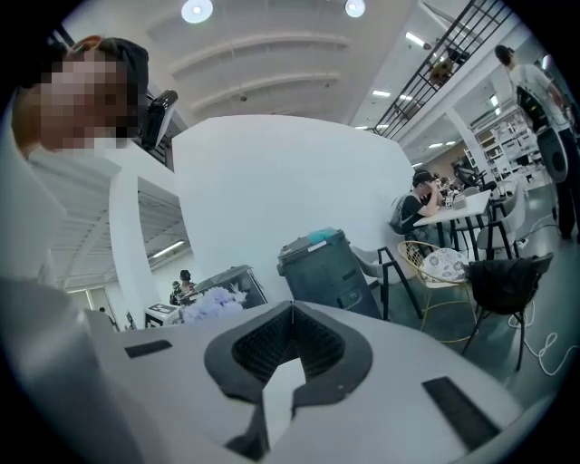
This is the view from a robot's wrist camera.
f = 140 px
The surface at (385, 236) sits 174 centimeters from the camera.
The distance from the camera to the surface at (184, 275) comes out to 206 centimeters.
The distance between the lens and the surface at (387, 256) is 134 centimeters.
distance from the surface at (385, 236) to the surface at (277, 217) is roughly 154 centimeters
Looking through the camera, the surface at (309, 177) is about 177 centimeters away.
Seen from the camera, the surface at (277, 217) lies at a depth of 167 centimeters.
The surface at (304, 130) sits 188 centimeters from the camera.
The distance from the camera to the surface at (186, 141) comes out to 171 centimeters.
